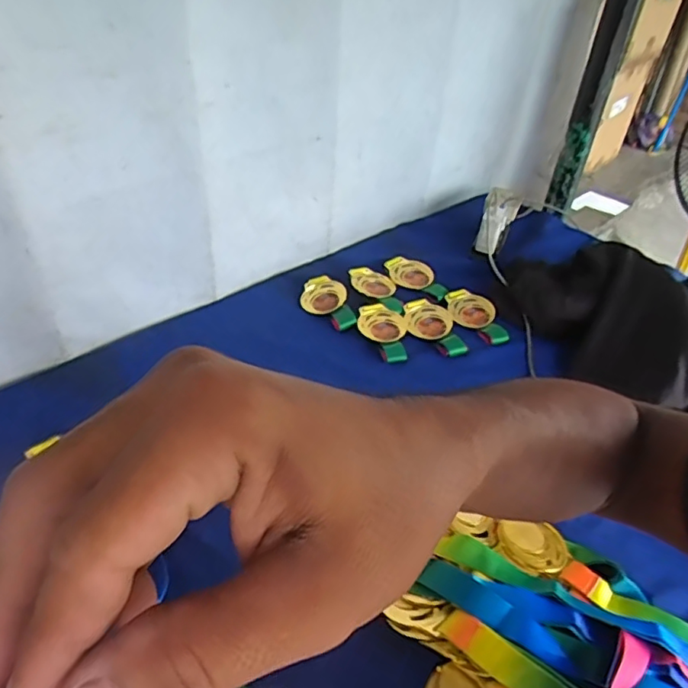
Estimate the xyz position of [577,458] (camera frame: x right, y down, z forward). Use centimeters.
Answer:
(11.8, 5.8, 29.1)

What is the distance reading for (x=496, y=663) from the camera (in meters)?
0.418

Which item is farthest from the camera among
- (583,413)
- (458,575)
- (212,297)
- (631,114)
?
(631,114)

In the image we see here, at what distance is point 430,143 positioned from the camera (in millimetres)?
912

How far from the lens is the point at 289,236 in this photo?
2.686 ft

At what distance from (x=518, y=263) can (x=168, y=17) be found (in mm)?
516

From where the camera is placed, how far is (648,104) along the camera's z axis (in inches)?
82.39

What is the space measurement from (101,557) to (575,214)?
7.031 feet

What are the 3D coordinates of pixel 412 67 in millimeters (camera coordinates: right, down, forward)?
(93, -377, 782)

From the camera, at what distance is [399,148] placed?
0.882 metres

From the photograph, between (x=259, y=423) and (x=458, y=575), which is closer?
(x=259, y=423)

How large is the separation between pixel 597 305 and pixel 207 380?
678 millimetres

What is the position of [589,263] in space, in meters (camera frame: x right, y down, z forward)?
(0.318, -0.104, 0.745)

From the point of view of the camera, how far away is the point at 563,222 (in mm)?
966

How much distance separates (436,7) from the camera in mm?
763

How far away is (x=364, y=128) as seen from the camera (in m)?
0.810

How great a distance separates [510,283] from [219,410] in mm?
696

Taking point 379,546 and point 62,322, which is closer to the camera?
point 379,546

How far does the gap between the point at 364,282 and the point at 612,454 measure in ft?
1.775

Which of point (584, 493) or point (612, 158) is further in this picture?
point (612, 158)

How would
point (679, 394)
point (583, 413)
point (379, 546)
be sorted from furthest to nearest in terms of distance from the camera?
point (679, 394), point (583, 413), point (379, 546)

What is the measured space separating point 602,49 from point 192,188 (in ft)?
1.936

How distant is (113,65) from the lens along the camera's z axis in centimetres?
54.1
